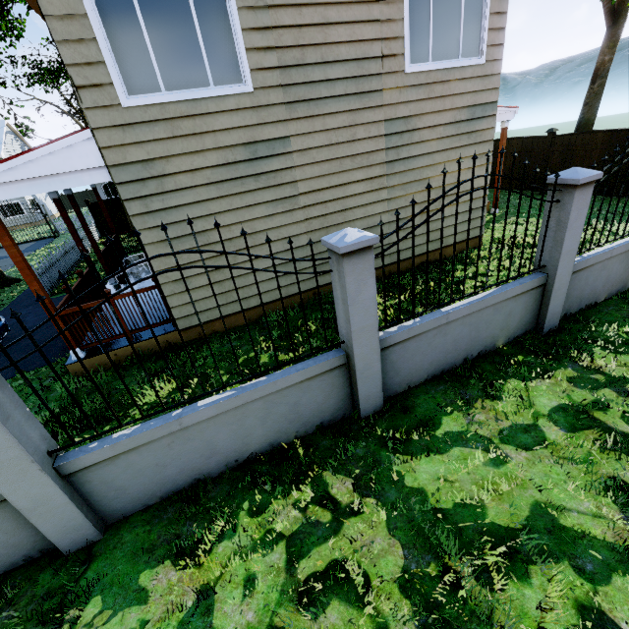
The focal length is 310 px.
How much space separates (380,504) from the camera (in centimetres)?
311

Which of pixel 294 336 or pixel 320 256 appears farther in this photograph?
pixel 320 256

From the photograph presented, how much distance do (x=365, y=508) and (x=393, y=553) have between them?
0.44 meters

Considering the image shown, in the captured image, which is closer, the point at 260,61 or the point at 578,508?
the point at 578,508

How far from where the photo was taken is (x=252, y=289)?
6.54 metres

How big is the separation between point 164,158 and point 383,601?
6190 millimetres

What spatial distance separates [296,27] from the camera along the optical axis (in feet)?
16.7

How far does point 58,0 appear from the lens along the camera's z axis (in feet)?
13.1

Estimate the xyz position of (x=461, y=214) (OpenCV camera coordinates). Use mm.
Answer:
(3699, -2511, 7918)

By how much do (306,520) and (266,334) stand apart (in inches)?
145

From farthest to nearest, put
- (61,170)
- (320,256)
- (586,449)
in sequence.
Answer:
(320,256) > (61,170) > (586,449)

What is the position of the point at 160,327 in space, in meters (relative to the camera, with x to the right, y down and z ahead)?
(-3.16, 0.27, 6.47)

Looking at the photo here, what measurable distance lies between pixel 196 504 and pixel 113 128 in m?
5.30

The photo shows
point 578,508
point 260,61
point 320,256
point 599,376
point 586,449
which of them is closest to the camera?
point 578,508

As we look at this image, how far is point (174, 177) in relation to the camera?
5.24 metres

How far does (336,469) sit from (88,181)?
5.46 meters

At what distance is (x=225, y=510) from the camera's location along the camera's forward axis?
3240mm

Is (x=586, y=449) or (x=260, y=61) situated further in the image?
(x=260, y=61)

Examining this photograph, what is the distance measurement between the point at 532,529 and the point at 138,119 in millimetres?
6938

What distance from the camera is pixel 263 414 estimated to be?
11.8 feet

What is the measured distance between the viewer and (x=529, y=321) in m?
4.92

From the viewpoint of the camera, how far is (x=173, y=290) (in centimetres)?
594

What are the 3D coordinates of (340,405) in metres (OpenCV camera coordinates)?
(0.33, 1.16, 4.01)
